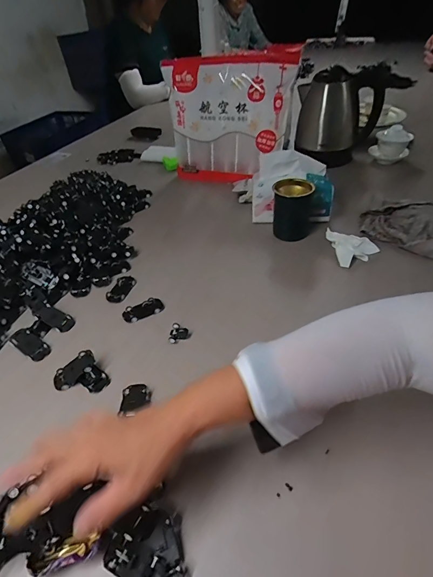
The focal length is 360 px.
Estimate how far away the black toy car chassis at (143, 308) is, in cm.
57.7
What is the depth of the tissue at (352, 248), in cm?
65.9
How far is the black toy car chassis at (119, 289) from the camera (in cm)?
62.0
